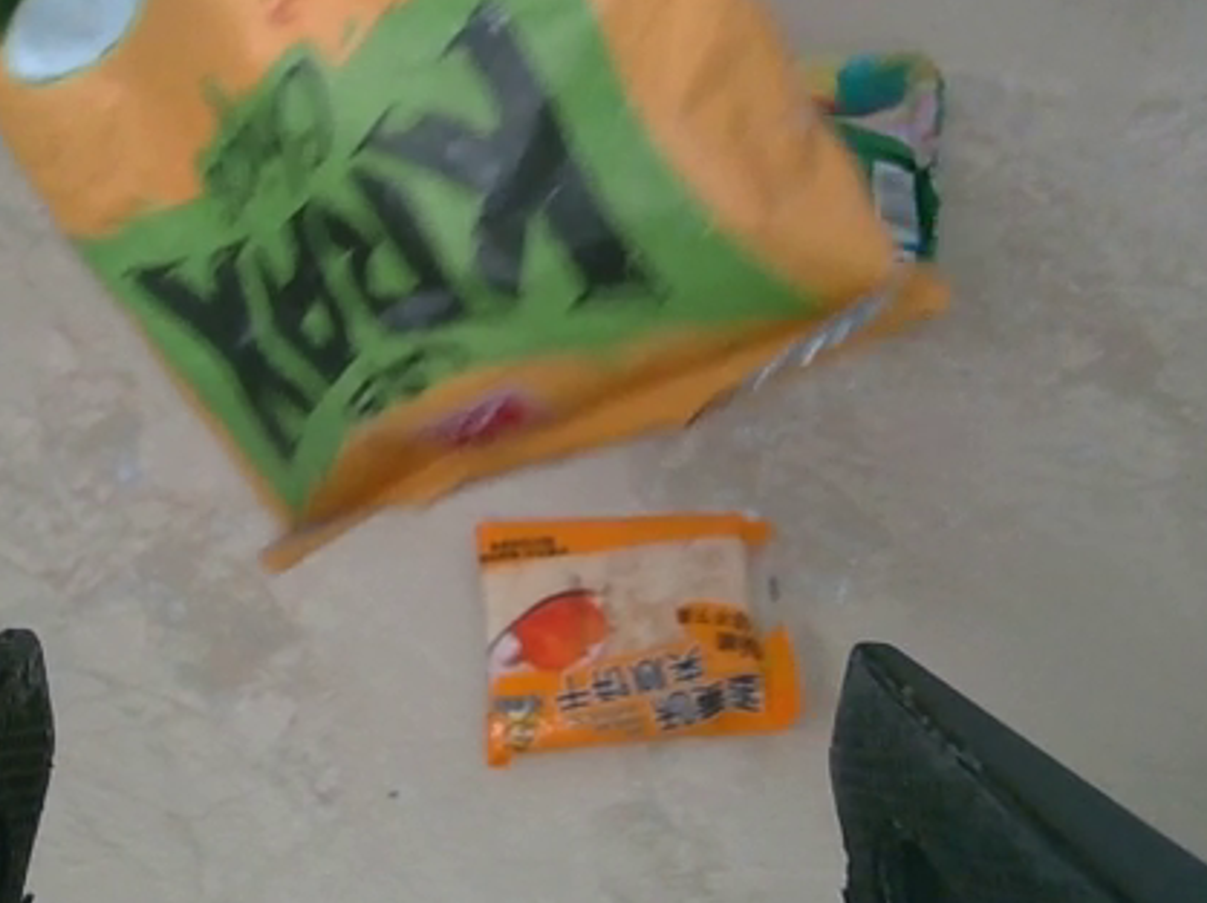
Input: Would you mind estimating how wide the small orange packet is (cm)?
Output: 8.9 centimeters
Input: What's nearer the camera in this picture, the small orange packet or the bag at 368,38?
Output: the bag
